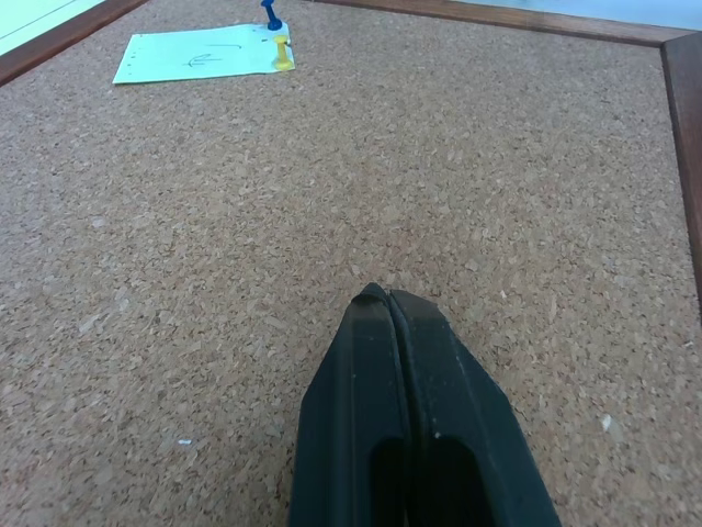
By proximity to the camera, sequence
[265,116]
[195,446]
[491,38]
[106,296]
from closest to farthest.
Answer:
[195,446]
[106,296]
[265,116]
[491,38]

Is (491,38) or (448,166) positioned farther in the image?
(491,38)

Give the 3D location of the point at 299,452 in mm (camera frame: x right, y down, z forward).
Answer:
(-7, 27, 63)

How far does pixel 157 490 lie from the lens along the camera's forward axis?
0.083m

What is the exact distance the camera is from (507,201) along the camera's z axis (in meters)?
0.132

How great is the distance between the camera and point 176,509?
8.1 cm

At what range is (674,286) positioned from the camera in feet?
0.364

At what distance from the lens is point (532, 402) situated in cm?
9.2

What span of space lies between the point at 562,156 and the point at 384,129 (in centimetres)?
6.1

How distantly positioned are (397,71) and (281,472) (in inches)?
6.30

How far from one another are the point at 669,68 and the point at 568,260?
0.127m

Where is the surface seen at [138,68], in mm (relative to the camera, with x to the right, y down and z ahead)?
(-94, -87, 189)

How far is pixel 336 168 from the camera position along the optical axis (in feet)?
0.467

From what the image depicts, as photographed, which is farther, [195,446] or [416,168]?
[416,168]

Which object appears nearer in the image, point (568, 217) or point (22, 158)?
point (568, 217)

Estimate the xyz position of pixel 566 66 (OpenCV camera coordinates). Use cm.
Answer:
(9.2, -8.5, 18.3)

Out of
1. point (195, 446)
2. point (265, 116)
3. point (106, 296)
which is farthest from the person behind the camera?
point (265, 116)

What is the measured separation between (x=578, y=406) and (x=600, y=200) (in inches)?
2.75

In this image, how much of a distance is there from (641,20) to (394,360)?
23.9cm

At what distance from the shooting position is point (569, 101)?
0.166 metres

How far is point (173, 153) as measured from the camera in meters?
0.150

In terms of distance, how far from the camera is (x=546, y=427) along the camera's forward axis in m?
0.089

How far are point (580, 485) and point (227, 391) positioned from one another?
0.242 ft
